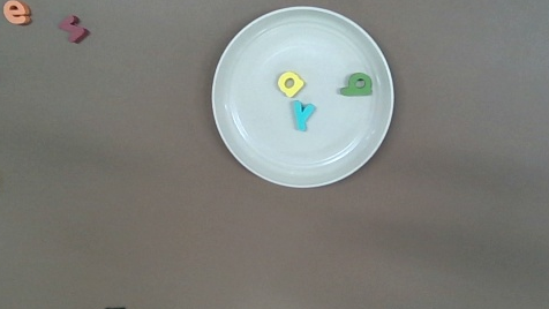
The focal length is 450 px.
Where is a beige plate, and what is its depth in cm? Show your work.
Location: (238, 129)
Edge pixels: (211, 97), (393, 97)
Size in pixels = 393 - 211 = 182 px
Actual size ≈ 19.9 cm
Distance from the camera = focal length · actual size / size in pixels = 450 · 19.9 / 182 = 49.2 cm
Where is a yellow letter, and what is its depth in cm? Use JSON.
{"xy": [288, 84], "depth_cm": 50.3}
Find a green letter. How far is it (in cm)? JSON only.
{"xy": [358, 84], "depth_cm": 49.6}
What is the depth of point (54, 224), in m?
0.58
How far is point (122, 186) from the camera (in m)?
0.56
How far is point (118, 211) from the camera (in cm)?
56.7
